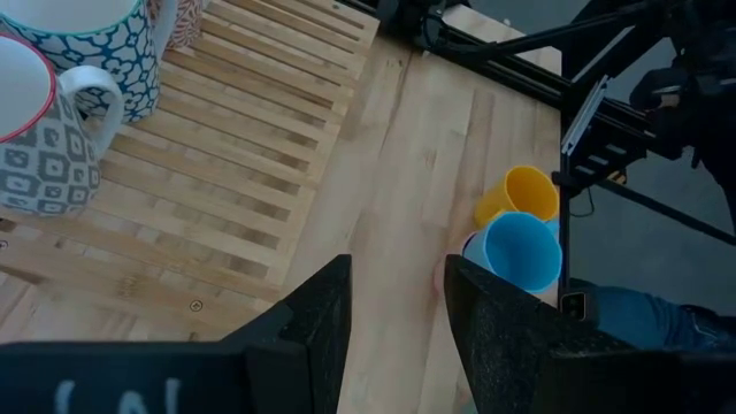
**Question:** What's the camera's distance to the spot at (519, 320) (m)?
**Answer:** ~0.067 m

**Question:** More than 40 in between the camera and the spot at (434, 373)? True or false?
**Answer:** false

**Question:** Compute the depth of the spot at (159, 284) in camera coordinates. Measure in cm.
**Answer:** ~28.1 cm

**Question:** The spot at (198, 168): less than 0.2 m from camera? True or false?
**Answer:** false

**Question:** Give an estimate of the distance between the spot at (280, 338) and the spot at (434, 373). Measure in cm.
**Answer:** ~47.7 cm

